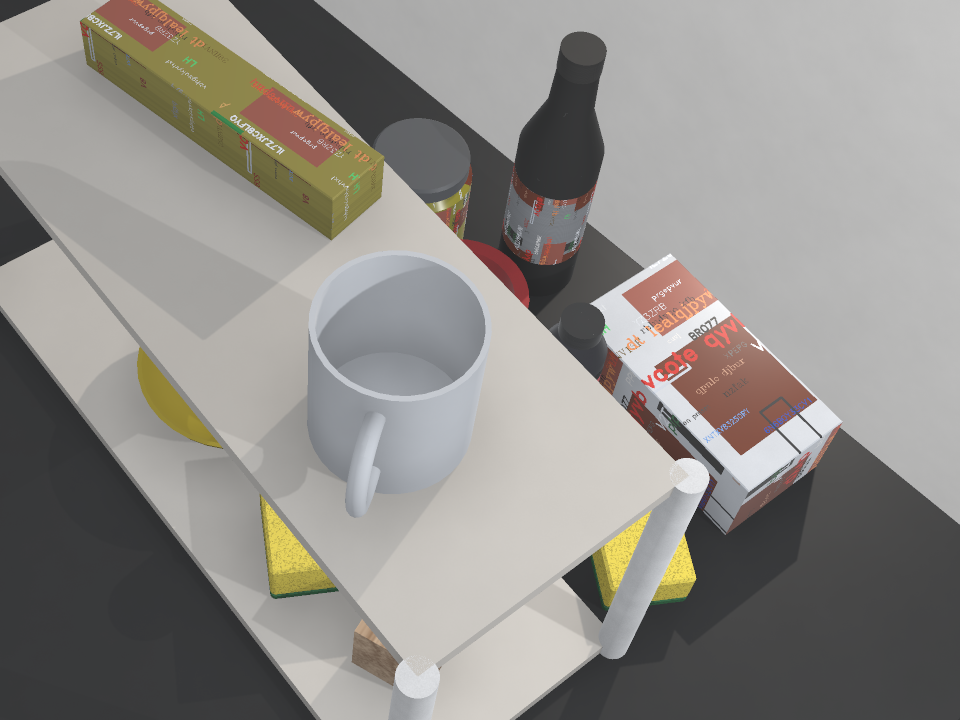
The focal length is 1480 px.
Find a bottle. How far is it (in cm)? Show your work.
Location: (557, 171)
Edges: (516, 155), (599, 171)
Span in pixels = sqrt((599 - 516)^2 + (171 - 155)^2) = 85 px
True span ≈ 5.8 cm
Depth = focal length * true span / span in pixels = 1480 * 5.8 / 85 = 101.0 cm
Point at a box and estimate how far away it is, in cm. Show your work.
Location: (235, 112)
Edges: (96, 10), (369, 206)
Span in pixels = sqrt((369 - 96)^2 + (206 - 10)^2) = 336 px
True span ≈ 20.1 cm
Depth = focal length * true span / span in pixels = 1480 * 20.1 / 336 = 88.5 cm
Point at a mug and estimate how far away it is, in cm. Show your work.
Location: (394, 351)
Edges: (397, 493), (401, 251)
Span in pixels = sqrt((401 - 397)^2 + (493 - 251)^2) = 242 px
True span ≈ 12.3 cm
Depth = focal length * true span / span in pixels = 1480 * 12.3 / 242 = 75.2 cm
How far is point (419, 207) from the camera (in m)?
0.864
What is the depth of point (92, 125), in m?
0.872
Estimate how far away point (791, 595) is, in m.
1.008
